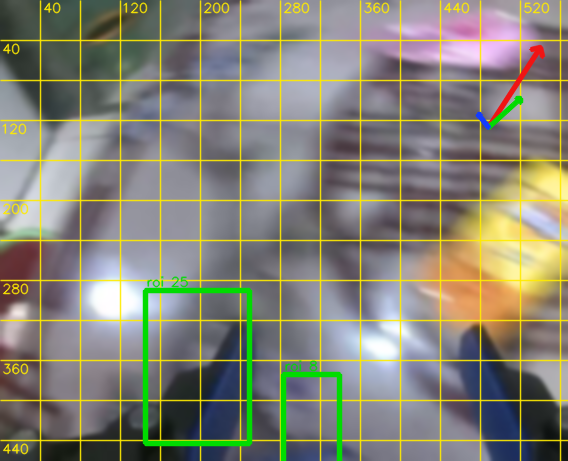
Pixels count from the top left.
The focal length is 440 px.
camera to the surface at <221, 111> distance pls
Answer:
The surface at <221, 111> has a depth from the camera of 0.400 m.
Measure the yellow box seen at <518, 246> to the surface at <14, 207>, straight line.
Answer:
The yellow box seen at <518, 246> and the surface at <14, 207> are 1.899 m apart.
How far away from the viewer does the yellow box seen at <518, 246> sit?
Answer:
The camera depth at the yellow box seen at <518, 246> is 0.224 m.
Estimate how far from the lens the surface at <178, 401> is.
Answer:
The estimated depth of the surface at <178, 401> from the camera is 0.090 m.
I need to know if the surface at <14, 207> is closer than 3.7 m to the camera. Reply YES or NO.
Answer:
YES.
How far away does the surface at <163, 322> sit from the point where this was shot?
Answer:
The surface at <163, 322> lies at roughly 0.295 m from the camera.
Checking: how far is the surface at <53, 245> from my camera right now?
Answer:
The surface at <53, 245> is at a depth of 0.363 m.
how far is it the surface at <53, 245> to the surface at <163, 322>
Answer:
The actual distance between the surface at <53, 245> and the surface at <163, 322> is close to 0.154 m.
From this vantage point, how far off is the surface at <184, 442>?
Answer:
From the lens, the surface at <184, 442> is about 0.078 m away.
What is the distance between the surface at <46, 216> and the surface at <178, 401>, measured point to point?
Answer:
The surface at <46, 216> and the surface at <178, 401> are 1.700 m apart.
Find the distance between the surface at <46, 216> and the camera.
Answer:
The surface at <46, 216> lies at roughly 1.521 m from the camera.
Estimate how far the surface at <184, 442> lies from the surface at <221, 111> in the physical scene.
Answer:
The distance separating the surface at <221, 111> and the surface at <184, 442> is roughly 0.359 m.
